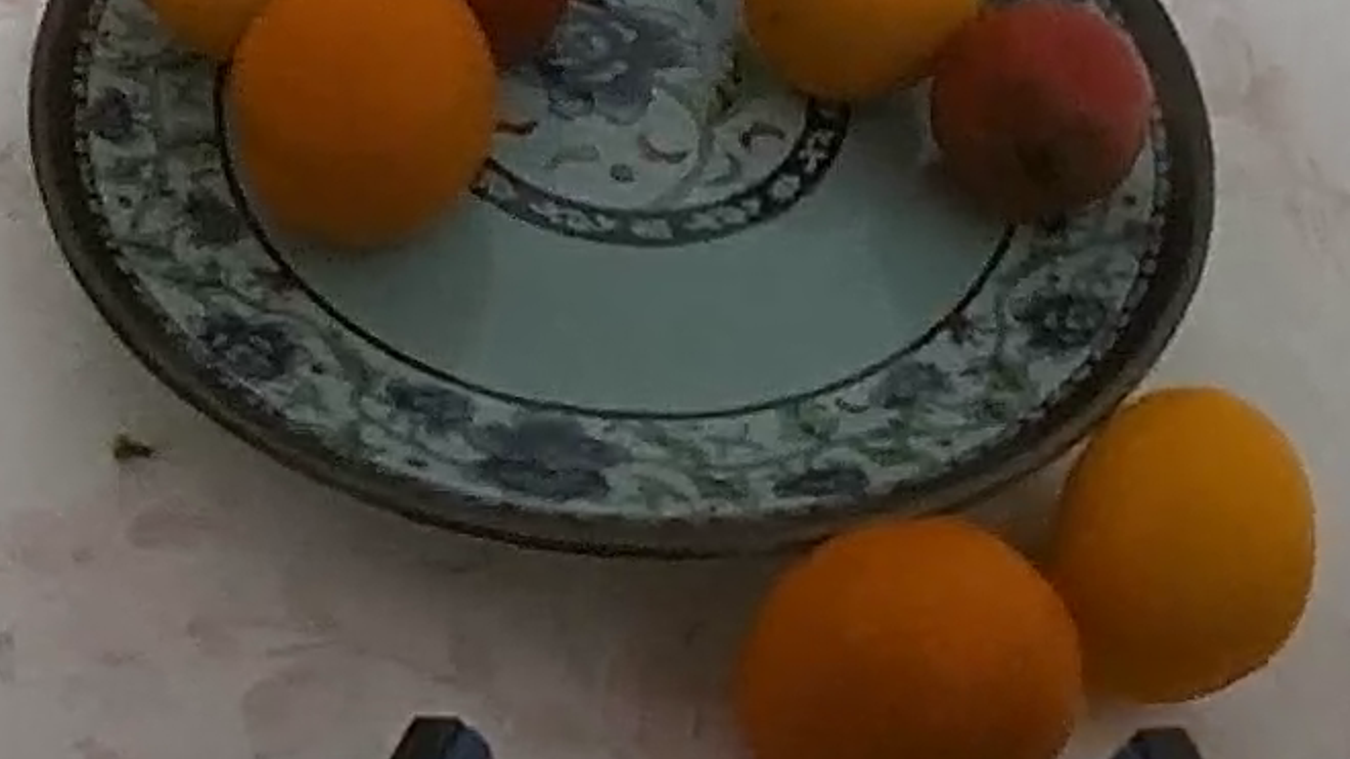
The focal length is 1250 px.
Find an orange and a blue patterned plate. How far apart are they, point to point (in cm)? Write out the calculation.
Orange: at (905, 665), depth ≈ 11.9 cm
Blue patterned plate: at (712, 314), depth ≈ 16.6 cm
Gap in the image plane ≈ 4.4 cm
Depth gap = 16.6 - 11.9 = 4.7 cm
Distance = √(gap in the image plane² + depth gap²) = √(4.4² + 4.7²) = 6.4 cm
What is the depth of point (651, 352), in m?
0.161
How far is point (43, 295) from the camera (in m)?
0.149
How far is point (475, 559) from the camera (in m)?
0.146
